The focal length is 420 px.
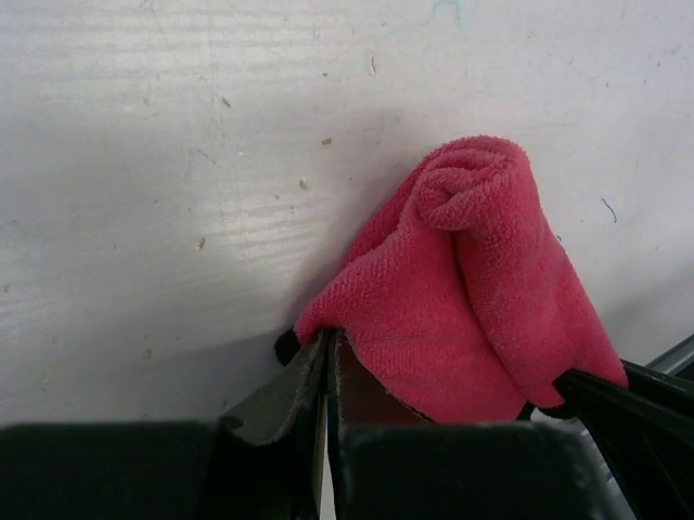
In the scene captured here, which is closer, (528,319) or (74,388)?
(74,388)

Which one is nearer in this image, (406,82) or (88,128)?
(88,128)

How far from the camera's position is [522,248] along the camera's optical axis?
127 millimetres

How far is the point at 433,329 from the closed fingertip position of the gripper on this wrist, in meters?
0.04

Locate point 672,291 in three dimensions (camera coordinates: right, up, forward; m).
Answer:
(0.234, -0.021, 0.307)

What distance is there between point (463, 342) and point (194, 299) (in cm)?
10.2

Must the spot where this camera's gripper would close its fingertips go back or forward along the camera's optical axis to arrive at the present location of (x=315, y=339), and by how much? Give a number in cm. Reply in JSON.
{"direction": "back", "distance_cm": 1.9}

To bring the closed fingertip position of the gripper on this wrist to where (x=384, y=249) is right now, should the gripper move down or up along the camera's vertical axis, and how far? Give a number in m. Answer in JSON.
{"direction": "up", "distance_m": 0.029}

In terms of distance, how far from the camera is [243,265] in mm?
131

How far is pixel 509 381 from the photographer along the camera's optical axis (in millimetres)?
192

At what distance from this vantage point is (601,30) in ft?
0.62

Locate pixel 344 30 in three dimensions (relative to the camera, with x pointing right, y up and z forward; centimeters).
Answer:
(-0.3, 7.1, 12.9)

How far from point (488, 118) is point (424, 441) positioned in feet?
0.53

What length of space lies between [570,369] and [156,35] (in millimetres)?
194

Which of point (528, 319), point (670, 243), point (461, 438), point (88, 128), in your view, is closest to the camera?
point (461, 438)

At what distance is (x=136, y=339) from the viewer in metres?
0.12

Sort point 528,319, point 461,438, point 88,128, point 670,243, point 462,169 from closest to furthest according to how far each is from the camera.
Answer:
point 461,438 < point 88,128 < point 462,169 < point 528,319 < point 670,243

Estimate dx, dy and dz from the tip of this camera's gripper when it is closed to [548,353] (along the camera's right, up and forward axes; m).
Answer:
(0.089, -0.013, 0.026)

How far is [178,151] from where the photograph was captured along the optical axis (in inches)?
4.46

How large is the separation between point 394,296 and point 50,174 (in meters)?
0.10

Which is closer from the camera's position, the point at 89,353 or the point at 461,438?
the point at 461,438

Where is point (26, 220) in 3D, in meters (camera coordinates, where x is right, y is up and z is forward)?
(-0.079, 0.010, 0.100)

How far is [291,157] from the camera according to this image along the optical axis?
13.0cm

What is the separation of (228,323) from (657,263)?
28.6cm

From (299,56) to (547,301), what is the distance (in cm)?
12.1

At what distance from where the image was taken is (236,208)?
4.95 inches

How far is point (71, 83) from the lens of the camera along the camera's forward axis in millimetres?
98
